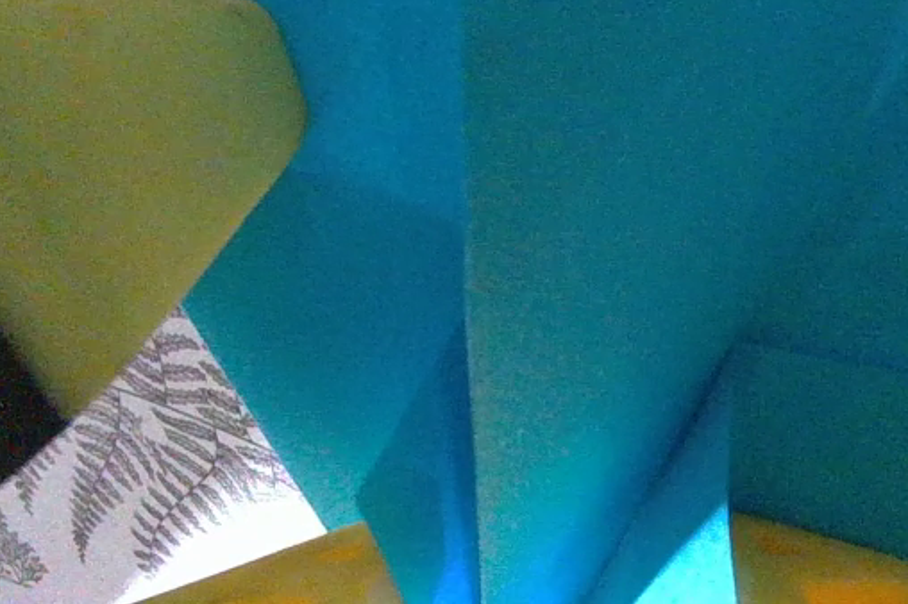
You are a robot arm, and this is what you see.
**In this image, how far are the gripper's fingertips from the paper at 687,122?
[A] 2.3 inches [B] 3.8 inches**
[A] 2.3 inches

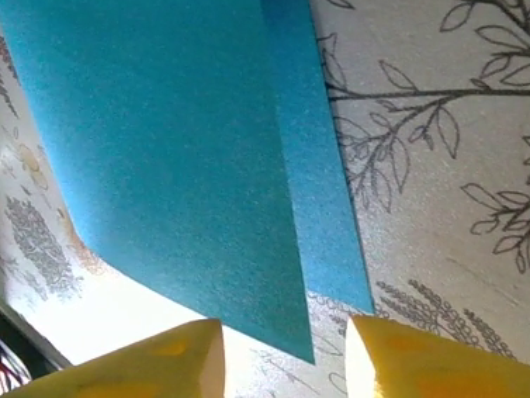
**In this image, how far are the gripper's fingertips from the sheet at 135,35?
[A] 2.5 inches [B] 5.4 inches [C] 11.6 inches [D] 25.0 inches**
[A] 2.5 inches

